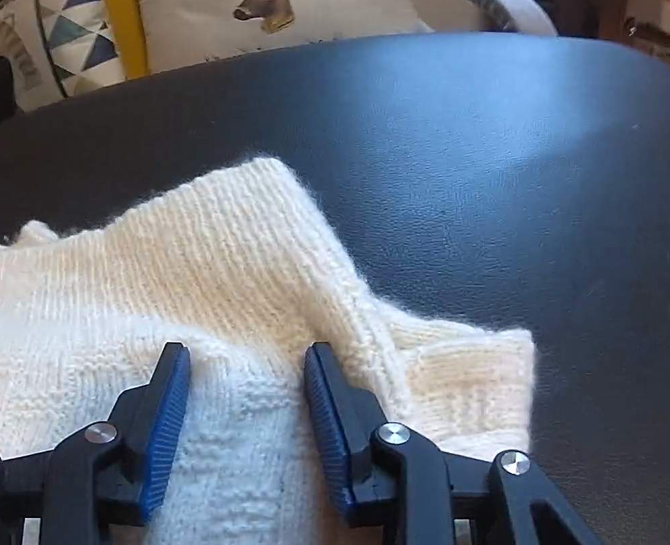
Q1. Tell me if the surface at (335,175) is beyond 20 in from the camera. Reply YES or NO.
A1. NO.

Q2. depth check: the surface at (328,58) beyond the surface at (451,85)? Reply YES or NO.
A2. YES.

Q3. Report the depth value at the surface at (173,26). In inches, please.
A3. 23.7 in.

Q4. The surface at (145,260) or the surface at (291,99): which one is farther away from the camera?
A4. The surface at (291,99).

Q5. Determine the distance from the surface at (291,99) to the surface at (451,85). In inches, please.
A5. 4.5 in.

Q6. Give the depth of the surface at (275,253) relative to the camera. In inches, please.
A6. 5.7 in.

